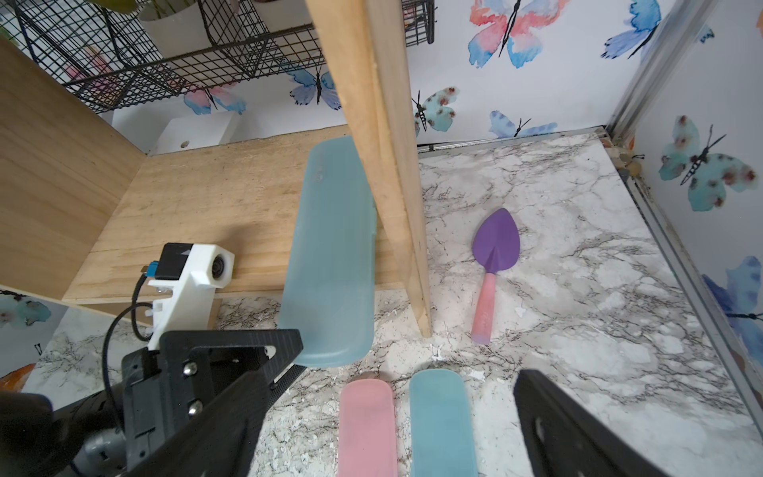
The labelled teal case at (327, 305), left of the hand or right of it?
Left, no doubt.

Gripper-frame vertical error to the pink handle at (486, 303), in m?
The gripper's vertical error to the pink handle at (486, 303), expressed in its own frame, is 0.164m down.

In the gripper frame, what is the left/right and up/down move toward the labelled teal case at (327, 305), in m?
The gripper should go 0.043m to the left and 0.044m down.

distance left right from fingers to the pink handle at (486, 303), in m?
Estimate: 0.145m to the right.

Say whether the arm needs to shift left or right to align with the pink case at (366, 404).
For the pink case at (366, 404), it's left.

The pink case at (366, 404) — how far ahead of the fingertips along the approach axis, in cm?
16.9cm ahead.

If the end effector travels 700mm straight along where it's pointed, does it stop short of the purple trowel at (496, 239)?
No.

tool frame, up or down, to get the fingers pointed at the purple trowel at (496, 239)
For pointing at the purple trowel at (496, 239), the required vertical shift in the gripper's own frame is down.

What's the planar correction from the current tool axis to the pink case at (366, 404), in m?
To center the pink case at (366, 404) on the tool axis, the gripper moves 0.025m to the left and 0.268m down.

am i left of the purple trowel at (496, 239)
Yes.

